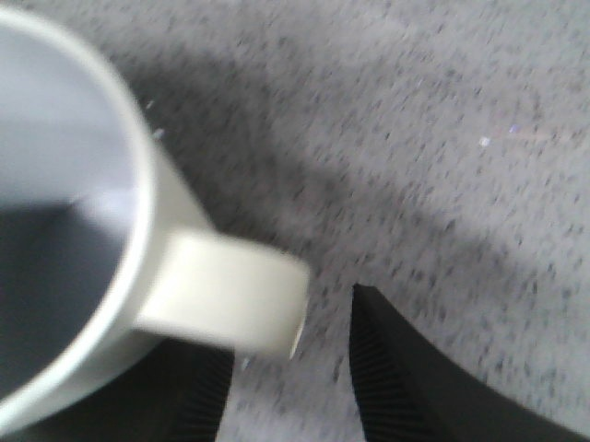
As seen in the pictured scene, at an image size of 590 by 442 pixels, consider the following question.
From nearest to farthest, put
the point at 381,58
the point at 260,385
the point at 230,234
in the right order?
1. the point at 260,385
2. the point at 230,234
3. the point at 381,58

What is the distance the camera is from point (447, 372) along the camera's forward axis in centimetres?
7.6

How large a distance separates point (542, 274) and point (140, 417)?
0.156m

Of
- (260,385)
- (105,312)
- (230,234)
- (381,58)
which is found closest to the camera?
(105,312)

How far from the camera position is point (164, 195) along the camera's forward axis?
0.284 feet

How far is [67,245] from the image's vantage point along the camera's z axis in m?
0.170

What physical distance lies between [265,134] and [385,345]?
4.88 inches

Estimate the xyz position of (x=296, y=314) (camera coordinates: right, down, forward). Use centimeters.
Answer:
(0.1, 1.8, 7.8)

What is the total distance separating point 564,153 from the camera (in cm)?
18.7

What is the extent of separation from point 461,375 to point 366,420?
35 millimetres

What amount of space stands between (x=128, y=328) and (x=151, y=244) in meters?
0.015

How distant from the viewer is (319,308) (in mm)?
166

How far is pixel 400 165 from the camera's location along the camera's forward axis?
0.187m

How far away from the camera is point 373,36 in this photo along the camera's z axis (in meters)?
0.206

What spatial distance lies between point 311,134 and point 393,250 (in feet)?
0.195

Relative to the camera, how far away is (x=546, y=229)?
17.5 cm

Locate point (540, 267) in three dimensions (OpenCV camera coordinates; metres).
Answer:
(0.092, 0.021, 0.170)

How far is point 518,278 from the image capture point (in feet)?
0.553

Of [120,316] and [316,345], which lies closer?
[120,316]

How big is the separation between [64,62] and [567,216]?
6.95 inches

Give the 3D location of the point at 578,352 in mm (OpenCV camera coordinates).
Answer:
(100, 50, 160)

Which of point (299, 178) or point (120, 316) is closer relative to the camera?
point (120, 316)

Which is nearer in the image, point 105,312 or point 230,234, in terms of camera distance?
point 105,312
